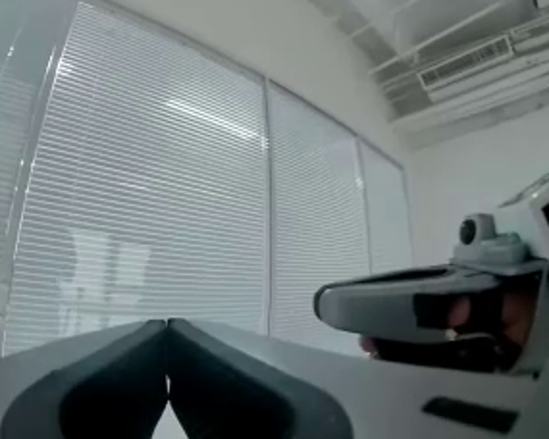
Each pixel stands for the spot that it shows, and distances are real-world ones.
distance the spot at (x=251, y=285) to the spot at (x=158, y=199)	58.9 cm
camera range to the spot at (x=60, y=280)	72.3 cm
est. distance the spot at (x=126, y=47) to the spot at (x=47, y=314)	109.9 cm
